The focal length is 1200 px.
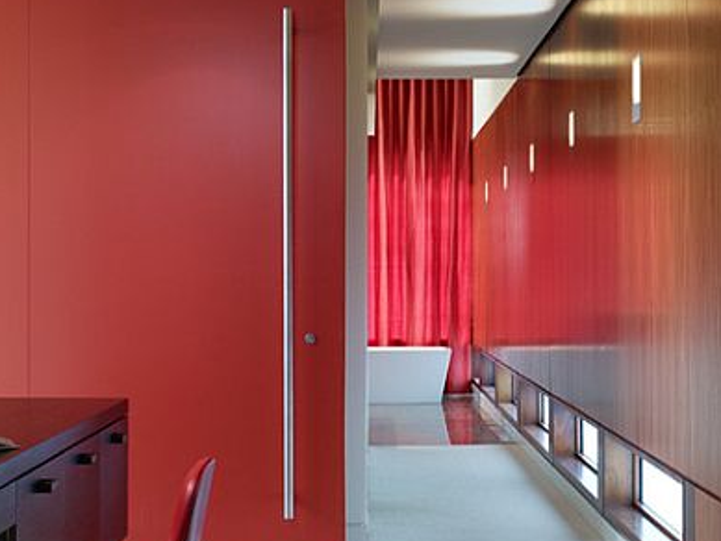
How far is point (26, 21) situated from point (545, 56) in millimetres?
3415

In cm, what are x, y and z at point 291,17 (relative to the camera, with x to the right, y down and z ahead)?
(-29, -108, 515)

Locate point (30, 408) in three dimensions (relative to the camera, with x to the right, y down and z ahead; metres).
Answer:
(-1.03, 0.43, 3.78)

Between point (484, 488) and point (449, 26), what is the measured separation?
9.07ft

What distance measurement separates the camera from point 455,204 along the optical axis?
1301cm

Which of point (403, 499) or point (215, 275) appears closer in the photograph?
point (215, 275)

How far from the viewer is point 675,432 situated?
4.28m

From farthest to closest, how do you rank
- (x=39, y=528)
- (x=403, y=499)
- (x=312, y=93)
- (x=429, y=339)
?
(x=429, y=339) > (x=403, y=499) > (x=312, y=93) > (x=39, y=528)

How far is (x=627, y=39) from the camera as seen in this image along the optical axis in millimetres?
5082

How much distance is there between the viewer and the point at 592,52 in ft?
19.3

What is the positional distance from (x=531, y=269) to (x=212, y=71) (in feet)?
11.5

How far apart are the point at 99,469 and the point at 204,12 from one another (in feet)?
7.56

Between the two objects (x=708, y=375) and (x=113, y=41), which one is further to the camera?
(x=113, y=41)

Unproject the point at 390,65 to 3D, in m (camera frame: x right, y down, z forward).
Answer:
(0.21, -1.45, 8.52)

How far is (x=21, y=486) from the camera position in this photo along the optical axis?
2.90 metres

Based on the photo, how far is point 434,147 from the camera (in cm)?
1308

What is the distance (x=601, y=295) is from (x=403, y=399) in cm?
713

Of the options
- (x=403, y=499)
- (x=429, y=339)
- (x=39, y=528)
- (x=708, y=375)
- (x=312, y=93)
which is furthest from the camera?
(x=429, y=339)

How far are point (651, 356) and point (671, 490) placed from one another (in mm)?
574

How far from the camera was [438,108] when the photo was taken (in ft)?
43.0

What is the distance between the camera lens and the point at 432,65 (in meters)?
8.46

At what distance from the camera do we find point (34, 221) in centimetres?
517

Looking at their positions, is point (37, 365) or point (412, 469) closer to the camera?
point (37, 365)
